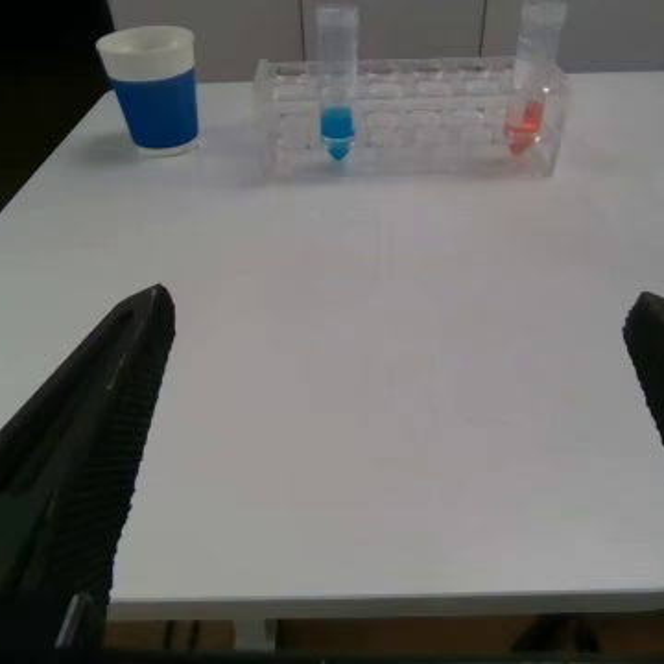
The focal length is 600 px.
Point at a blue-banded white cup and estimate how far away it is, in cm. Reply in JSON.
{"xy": [146, 54], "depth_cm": 45.9}
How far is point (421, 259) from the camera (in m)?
0.396
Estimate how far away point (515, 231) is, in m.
0.419
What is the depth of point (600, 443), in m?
0.279
